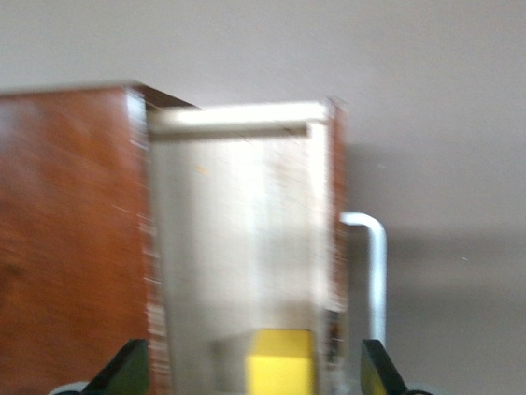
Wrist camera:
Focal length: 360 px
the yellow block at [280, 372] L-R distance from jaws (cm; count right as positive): 1.2
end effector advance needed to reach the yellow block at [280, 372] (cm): 9.8
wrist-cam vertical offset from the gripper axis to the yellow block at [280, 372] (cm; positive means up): -6.2
